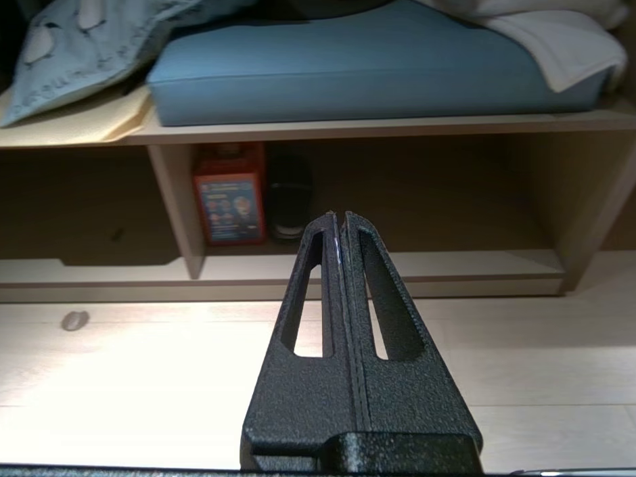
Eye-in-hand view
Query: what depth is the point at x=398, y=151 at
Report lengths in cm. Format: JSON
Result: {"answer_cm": 127.4}
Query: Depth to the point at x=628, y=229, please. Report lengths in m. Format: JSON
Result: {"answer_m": 1.114}
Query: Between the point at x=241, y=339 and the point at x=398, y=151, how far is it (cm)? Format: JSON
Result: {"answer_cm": 70.1}
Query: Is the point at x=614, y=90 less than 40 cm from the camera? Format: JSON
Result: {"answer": false}
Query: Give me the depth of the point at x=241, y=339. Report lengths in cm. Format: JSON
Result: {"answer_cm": 91.8}
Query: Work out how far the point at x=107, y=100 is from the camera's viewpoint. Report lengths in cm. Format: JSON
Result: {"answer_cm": 77.6}
